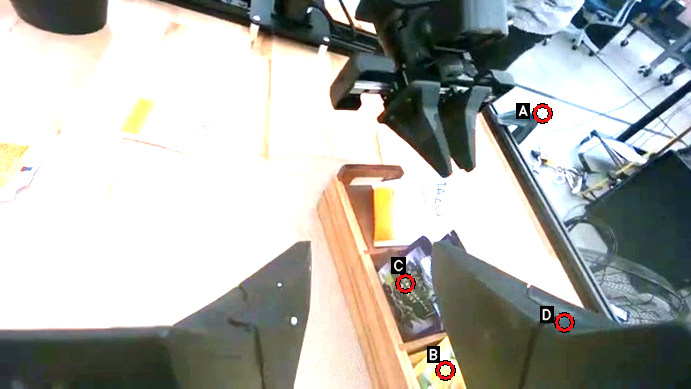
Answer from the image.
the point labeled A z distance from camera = 2931 millimetres
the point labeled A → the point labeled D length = 3382 millimetres
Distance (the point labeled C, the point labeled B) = 67 millimetres
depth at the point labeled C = 273 millimetres
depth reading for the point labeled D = 60 millimetres
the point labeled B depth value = 254 millimetres
